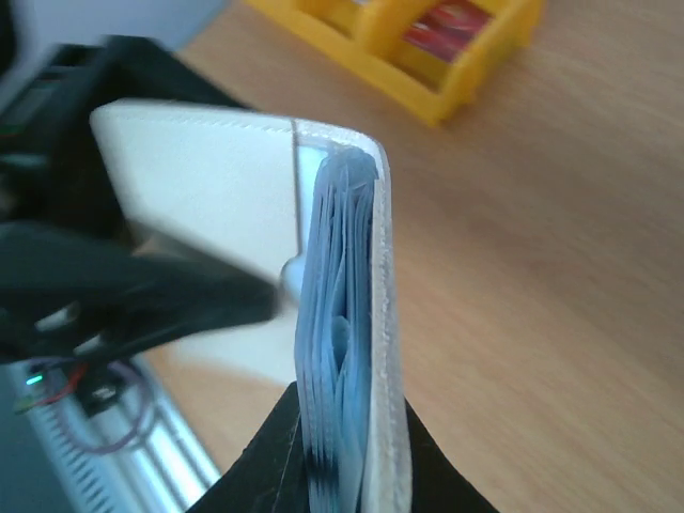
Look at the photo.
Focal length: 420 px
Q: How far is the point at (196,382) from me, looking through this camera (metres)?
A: Its depth is about 0.424 metres.
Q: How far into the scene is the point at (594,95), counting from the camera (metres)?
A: Its depth is about 0.414 metres.
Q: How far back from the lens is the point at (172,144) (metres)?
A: 0.133 metres or so.
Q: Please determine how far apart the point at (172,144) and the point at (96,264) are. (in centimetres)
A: 4.4 centimetres
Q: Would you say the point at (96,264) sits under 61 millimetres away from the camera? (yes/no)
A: no
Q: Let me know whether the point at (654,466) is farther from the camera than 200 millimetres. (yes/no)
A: yes
